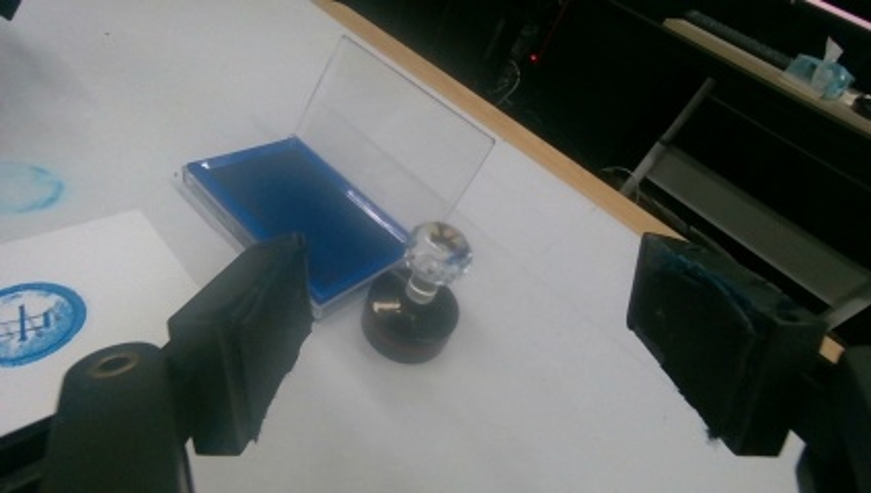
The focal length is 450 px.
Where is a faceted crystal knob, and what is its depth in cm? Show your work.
Location: (440, 251)
Endpoints: (438, 222), (438, 288)
Apparent span = 288 - 222 = 66 px
Actual span ≈ 3.3 cm
Distance from the camera = focal length * actual span / apparent span = 450 * 3.3 / 66 = 22.5 cm
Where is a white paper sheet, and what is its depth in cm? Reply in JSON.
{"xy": [103, 257], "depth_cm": 23.3}
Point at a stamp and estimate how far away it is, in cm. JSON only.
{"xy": [44, 313], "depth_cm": 20.4}
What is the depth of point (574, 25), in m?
1.784
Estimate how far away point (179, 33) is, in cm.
42.3
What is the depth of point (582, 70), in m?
1.787
